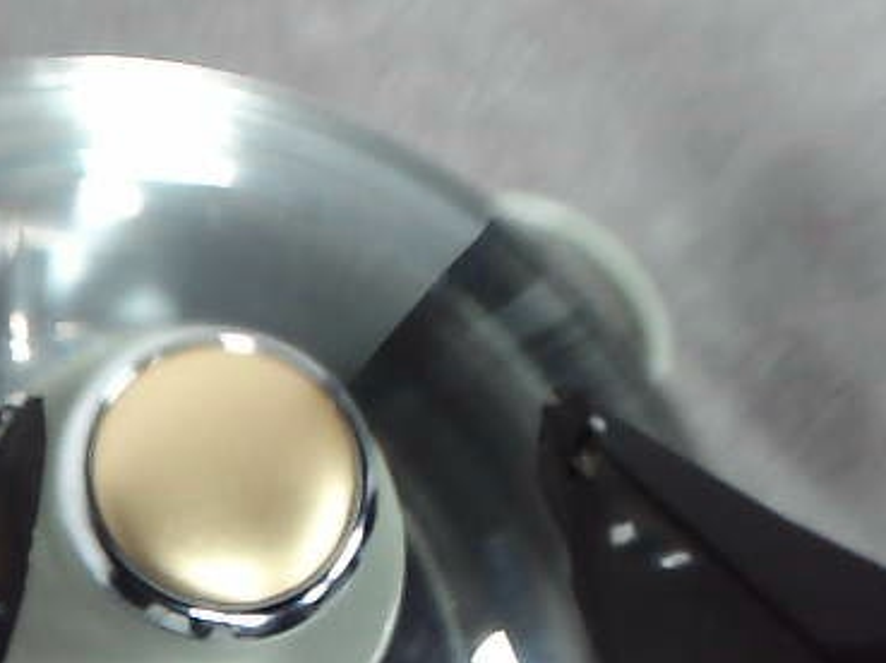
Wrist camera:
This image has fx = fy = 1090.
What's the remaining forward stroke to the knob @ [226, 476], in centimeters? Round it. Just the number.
2
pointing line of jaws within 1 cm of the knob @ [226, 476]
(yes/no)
No
